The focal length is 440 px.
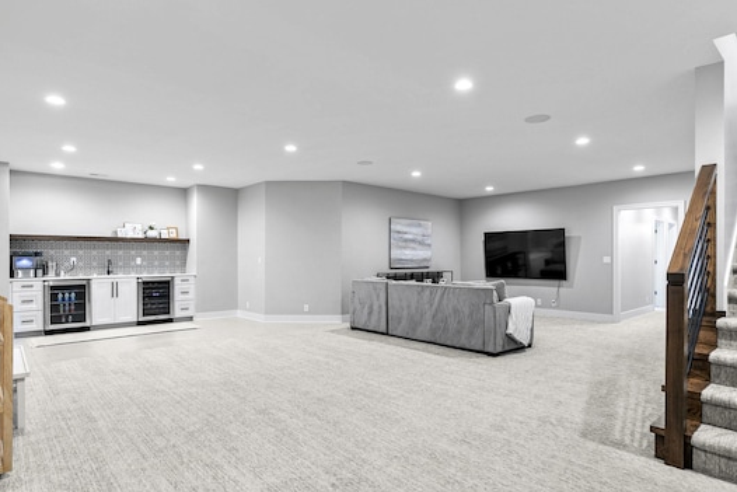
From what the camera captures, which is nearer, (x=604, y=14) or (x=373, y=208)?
(x=604, y=14)

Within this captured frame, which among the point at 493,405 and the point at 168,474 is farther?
the point at 493,405

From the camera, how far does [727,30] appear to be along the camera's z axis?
2765 millimetres

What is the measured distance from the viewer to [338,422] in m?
3.06

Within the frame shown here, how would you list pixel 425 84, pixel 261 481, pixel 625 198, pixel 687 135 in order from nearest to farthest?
pixel 261 481, pixel 425 84, pixel 687 135, pixel 625 198

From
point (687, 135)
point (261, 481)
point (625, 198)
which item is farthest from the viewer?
point (625, 198)

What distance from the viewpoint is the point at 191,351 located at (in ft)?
17.9

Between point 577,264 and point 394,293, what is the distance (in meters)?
4.19

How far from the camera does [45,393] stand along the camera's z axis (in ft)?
12.4

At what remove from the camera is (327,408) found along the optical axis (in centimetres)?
334

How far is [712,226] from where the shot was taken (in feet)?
10.2

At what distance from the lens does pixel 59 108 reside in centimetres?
409

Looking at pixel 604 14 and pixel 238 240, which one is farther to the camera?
pixel 238 240

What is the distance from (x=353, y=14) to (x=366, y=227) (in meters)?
5.81

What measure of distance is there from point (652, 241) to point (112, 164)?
10.2 m

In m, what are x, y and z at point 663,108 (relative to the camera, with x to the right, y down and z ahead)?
(2.80, -1.30, 4.19)

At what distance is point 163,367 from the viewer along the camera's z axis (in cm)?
463

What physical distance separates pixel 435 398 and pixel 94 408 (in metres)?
2.67

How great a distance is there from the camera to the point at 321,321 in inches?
307

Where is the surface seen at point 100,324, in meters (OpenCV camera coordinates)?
(-4.43, 1.30, 7.22)

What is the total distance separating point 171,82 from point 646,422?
434cm

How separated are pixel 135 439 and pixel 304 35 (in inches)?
111

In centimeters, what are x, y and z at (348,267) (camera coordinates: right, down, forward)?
(-37, 39, 798)
